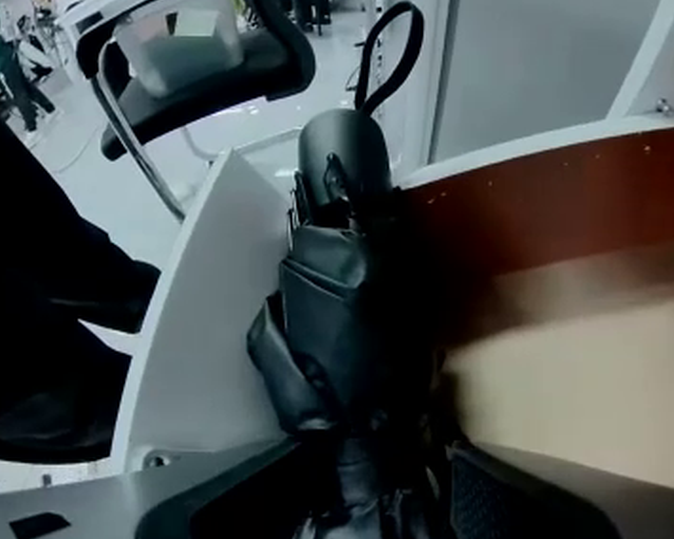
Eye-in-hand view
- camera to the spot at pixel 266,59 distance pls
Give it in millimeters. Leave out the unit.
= 512
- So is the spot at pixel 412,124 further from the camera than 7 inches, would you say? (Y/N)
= Y
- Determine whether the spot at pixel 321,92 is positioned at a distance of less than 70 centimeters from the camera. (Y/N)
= N
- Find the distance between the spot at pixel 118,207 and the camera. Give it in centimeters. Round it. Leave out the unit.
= 104
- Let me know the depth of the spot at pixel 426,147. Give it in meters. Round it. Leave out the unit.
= 0.47
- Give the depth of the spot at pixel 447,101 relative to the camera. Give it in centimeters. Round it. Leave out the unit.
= 40
